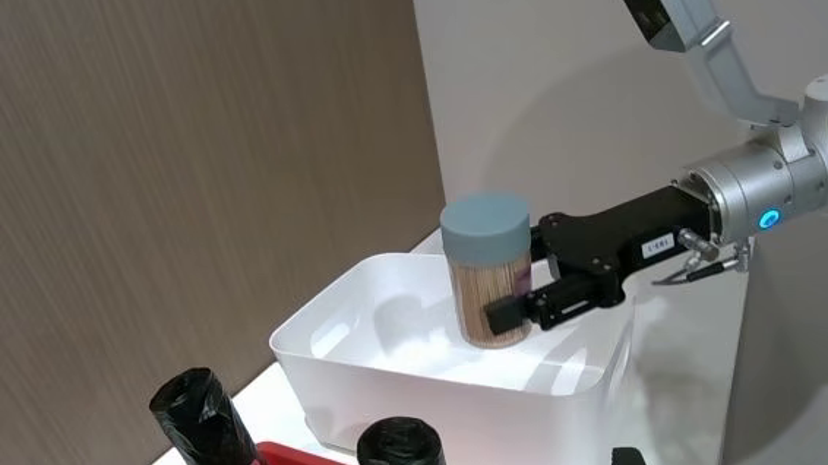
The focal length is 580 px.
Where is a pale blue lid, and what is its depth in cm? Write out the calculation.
Pixel: (486, 225)
Edges: (442, 229), (528, 229)
Span in pixels = 528 − 442 = 86 px
Real span ≈ 5.0 cm
Distance from the camera = focal length × real span / span in pixels = 580 × 5.0 / 86 = 33.7 cm
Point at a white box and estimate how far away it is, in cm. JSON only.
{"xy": [524, 413], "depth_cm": 41.2}
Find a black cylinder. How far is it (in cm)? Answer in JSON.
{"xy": [193, 408], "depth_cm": 35.7}
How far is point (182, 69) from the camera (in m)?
0.538
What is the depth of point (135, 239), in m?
0.519
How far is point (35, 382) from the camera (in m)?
0.459
